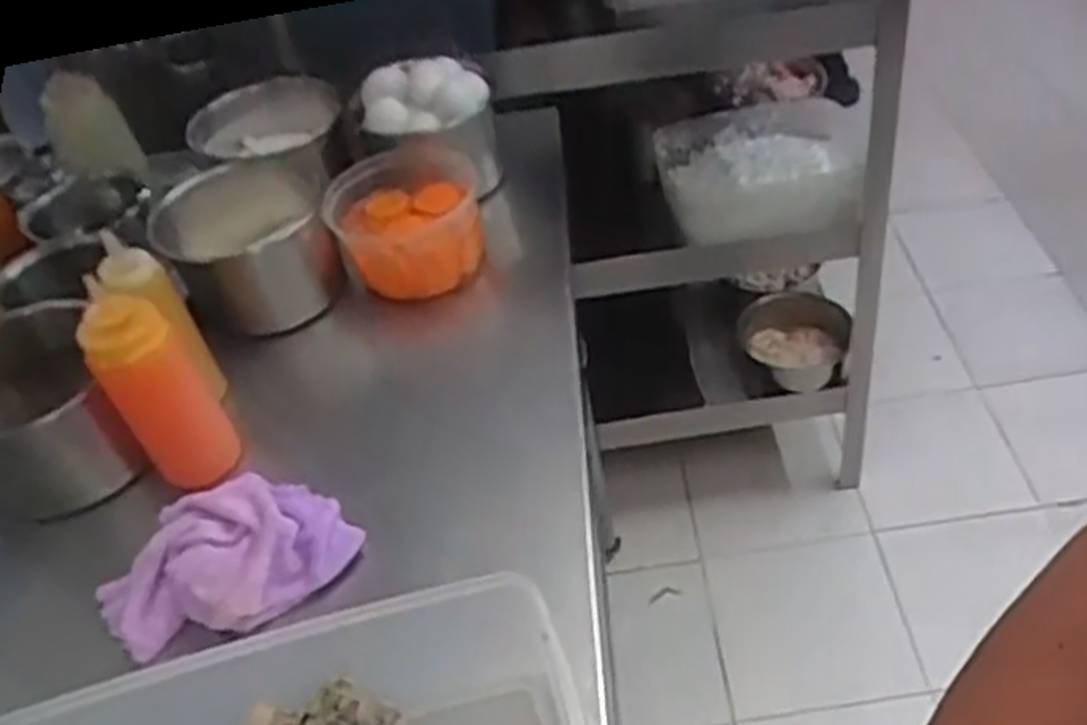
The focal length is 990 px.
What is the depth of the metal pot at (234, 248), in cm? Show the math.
Edges: (195, 174), (310, 322)
True size ≈ 17.6 cm
Size in the image = √((310 - 195)² + (322 - 174)²) = 187 px
Depth = focal length · true size / size in the image = 990 · 17.6 / 187 = 93.2 cm
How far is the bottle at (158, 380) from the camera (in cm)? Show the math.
Edges: (94, 294), (220, 480)
True size ≈ 17.4 cm
Size in the image = √((220 - 94)² + (480 - 294)²) = 225 px
Depth = focal length · true size / size in the image = 990 · 17.4 / 225 = 76.6 cm
